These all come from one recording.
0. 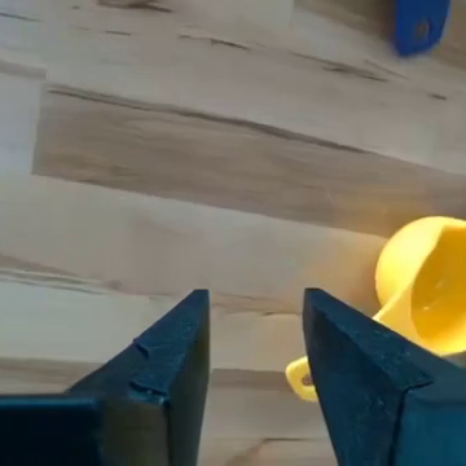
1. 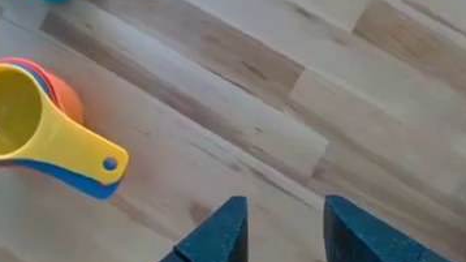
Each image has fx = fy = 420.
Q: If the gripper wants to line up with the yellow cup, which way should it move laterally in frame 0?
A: right
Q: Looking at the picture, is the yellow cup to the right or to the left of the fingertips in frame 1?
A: left
